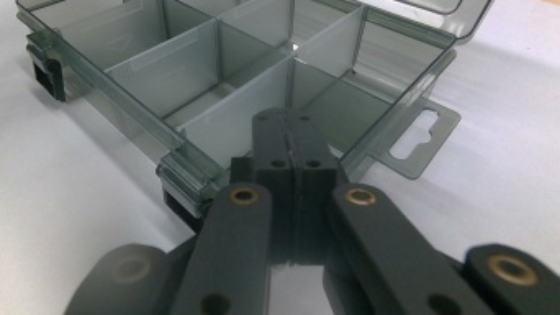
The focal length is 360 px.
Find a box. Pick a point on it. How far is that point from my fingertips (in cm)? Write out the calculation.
Where the fingertips would meet: pixel (276, 138), depth ≈ 11.2 cm
Box: pixel (305, 15), depth ≈ 22.0 cm
Forward = object depth - fingertip depth = 22.0 - 11.2 = 10.8 cm
Right of the fingertips ≈ 2.6 cm
Down from the fingertips ≈ -6.9 cm
Distance = √(forward² + right² + down²) = √(10.8² + 2.6² + (-6.9)²) = 13.1 cm
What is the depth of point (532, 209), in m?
0.146
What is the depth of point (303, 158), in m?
0.077
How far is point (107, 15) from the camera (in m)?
0.190
